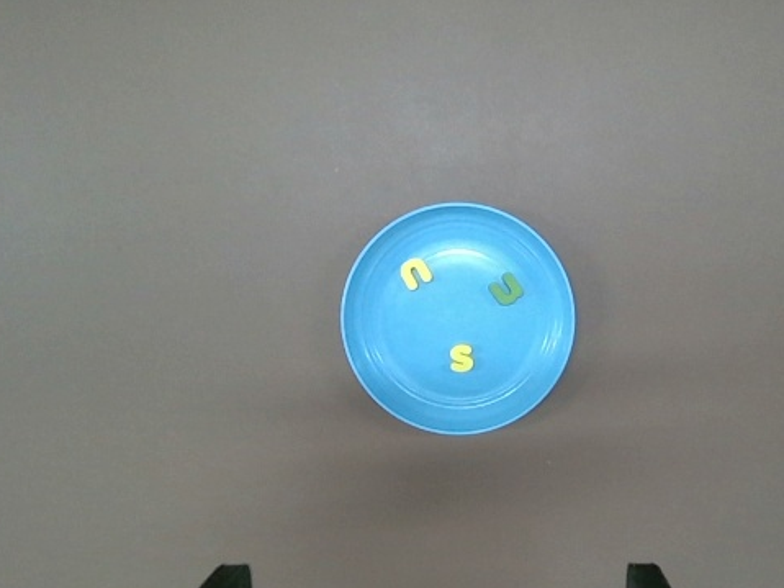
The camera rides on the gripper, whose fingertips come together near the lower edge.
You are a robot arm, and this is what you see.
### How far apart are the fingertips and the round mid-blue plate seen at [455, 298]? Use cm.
about 40 cm

